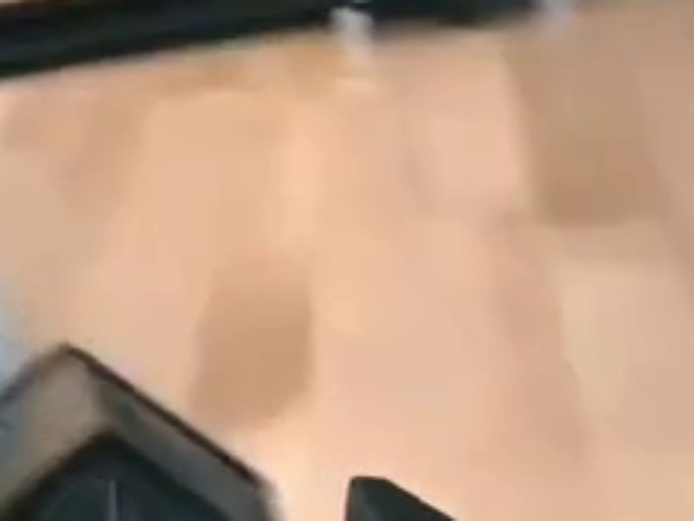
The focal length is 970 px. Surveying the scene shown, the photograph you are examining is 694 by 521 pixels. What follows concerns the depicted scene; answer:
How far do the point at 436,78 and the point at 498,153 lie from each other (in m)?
0.07

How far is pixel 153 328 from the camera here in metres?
0.41

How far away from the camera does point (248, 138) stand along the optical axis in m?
0.51

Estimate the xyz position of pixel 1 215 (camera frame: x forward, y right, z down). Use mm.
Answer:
(484, -180, -25)

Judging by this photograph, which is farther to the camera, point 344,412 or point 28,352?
point 28,352

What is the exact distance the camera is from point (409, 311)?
39.5cm

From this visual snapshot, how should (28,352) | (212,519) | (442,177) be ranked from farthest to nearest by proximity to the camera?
(442,177) > (28,352) > (212,519)

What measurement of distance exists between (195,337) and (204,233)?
0.07m

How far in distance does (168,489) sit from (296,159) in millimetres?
206

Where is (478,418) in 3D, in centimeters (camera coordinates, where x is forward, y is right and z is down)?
(35.0, 4.4, 5.6)

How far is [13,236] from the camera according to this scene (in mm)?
469

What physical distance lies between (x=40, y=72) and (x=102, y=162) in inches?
5.06

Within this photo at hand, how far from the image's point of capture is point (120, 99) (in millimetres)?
557

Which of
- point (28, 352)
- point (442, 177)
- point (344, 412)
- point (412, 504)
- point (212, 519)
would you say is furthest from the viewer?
point (442, 177)

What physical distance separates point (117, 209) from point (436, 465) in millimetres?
222

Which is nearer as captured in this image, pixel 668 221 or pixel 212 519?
pixel 212 519

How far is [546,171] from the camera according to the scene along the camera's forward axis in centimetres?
45.2

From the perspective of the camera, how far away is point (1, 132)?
1.808ft

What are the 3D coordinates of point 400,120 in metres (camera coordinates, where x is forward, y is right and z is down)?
(0.498, 0.023, -0.068)

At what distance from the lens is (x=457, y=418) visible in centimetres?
35.1

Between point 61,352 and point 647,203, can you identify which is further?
point 647,203

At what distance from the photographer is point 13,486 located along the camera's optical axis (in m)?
0.34

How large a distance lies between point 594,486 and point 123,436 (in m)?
0.16
